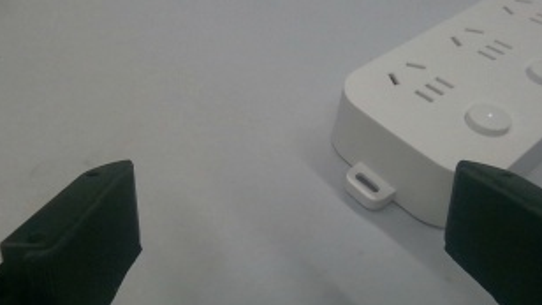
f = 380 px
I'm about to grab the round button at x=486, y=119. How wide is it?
0.015 meters
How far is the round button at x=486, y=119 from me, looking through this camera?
0.131 meters
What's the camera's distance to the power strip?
0.144 meters
